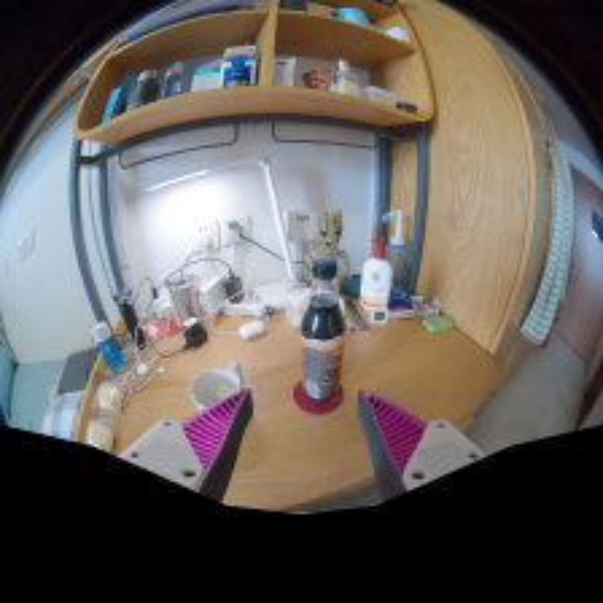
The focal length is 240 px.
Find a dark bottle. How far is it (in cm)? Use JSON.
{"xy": [324, 327], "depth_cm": 30.1}
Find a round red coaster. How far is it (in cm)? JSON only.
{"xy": [316, 407], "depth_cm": 36.5}
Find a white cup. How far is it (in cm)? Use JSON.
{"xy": [211, 388], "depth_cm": 36.1}
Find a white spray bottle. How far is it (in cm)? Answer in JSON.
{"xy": [399, 257], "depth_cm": 63.8}
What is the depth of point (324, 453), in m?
0.291
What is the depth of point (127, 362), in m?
0.436
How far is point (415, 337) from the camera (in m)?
0.511
